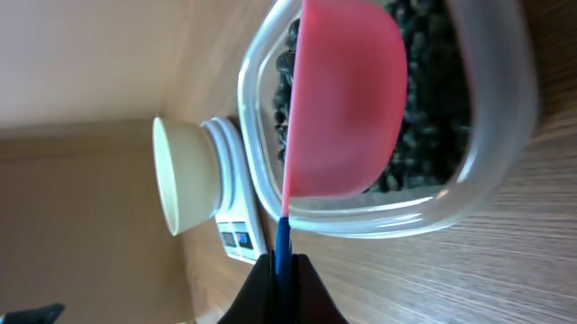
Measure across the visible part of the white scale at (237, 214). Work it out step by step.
True size ≈ 21.0 cm
Edges: (215, 118), (246, 261)
Size in the image = √((246 - 215)² + (261 - 118)²) = 146 px
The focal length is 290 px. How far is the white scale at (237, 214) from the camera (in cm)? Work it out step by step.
Distance from the camera = focal length · true size / size in the image = 290 · 21.0 / 146 = 41.7 cm
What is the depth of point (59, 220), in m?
0.967
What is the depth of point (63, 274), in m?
0.946
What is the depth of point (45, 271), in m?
0.930
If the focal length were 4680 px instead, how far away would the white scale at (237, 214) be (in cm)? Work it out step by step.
Distance from the camera = focal length · true size / size in the image = 4680 · 21.0 / 146 = 673.2 cm
